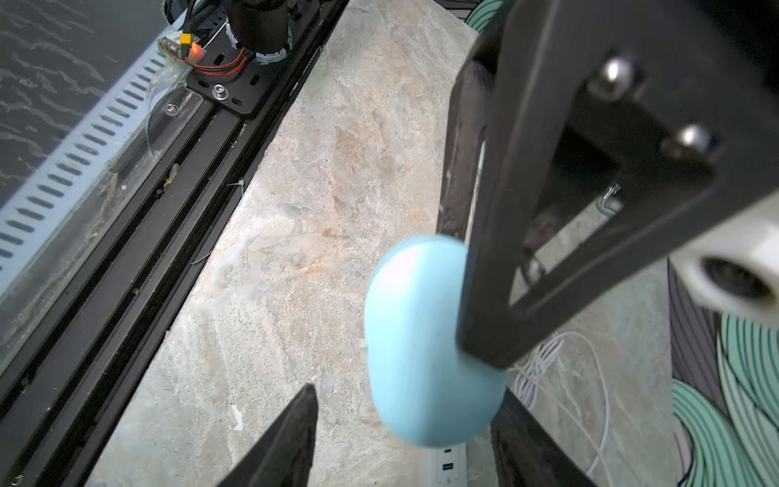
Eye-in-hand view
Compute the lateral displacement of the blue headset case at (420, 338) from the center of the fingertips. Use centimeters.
0.6 centimetres to the right

